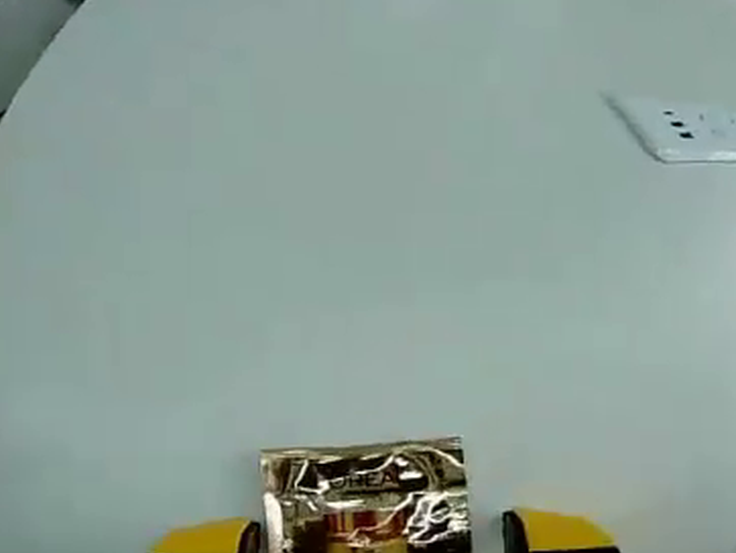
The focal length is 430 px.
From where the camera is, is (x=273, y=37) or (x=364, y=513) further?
(x=273, y=37)

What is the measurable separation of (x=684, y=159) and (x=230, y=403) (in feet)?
0.84

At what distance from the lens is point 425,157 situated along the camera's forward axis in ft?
0.61

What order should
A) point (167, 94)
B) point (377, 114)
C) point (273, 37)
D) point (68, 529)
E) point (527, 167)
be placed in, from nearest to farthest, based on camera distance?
point (68, 529), point (527, 167), point (377, 114), point (167, 94), point (273, 37)

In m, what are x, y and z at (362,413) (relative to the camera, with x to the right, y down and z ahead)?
(-0.002, 0.043, 0.131)

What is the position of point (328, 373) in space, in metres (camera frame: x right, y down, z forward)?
(-0.013, 0.032, 0.138)

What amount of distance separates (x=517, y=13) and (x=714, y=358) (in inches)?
10.74

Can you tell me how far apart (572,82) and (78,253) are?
0.28 meters

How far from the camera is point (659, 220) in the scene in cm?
16.7

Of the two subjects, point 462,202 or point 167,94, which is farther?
point 167,94

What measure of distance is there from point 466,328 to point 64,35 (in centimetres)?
52.0

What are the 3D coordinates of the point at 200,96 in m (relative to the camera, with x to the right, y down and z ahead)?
(-0.097, -0.107, 0.223)

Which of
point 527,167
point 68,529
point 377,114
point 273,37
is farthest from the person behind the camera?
point 273,37

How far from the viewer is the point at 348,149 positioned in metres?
0.19

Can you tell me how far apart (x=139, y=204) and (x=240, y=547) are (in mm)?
161

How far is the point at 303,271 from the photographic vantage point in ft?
0.52

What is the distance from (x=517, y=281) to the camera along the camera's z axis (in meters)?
0.15

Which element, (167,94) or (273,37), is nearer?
(167,94)

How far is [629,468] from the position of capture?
11.5cm

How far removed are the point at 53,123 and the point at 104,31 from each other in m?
0.15

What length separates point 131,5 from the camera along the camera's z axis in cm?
34.3

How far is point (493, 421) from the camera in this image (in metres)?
0.13

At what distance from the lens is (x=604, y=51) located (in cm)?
24.5
